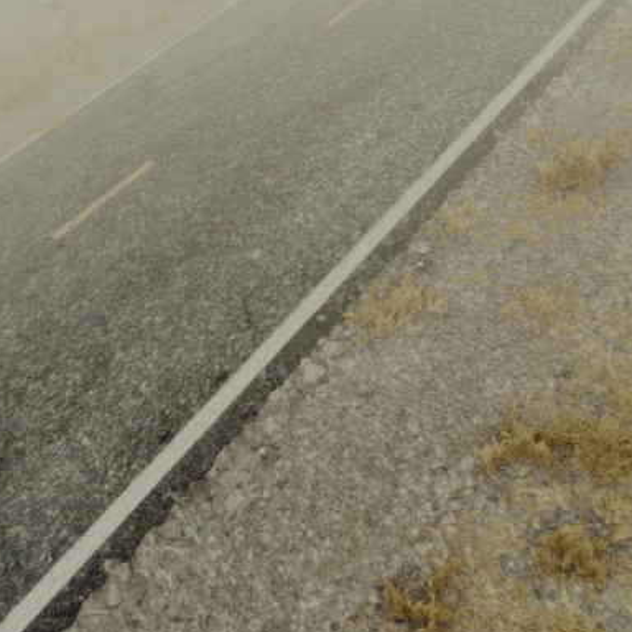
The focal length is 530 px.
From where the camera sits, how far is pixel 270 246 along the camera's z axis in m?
5.50

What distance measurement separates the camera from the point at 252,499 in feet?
12.8

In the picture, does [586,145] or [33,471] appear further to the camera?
[586,145]

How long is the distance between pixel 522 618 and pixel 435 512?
72 cm

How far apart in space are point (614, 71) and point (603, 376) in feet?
14.5

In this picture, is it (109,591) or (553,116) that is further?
(553,116)

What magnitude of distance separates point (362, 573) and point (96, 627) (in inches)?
72.7

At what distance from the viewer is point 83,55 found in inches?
448

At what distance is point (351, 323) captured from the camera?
189 inches

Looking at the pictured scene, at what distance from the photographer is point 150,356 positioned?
4.75 meters

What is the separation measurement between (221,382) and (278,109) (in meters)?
4.53

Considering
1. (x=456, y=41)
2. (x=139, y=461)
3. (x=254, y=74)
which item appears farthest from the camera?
(x=254, y=74)

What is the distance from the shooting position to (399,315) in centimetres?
485

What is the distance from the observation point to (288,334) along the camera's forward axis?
4.71 metres

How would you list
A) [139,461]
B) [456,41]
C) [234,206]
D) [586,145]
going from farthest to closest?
[456,41] → [234,206] → [586,145] → [139,461]

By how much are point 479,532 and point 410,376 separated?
1.27 meters

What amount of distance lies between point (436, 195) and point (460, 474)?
3.04 meters

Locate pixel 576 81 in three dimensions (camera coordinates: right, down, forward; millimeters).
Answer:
(2993, -2765, 6726)

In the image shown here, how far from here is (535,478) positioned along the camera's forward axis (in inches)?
146

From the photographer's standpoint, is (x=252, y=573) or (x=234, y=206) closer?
(x=252, y=573)

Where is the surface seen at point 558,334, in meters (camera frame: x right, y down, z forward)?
(1.84, 0.14, 4.43)

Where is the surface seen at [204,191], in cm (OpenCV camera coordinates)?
(-140, -154, 635)

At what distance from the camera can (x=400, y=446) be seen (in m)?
4.01
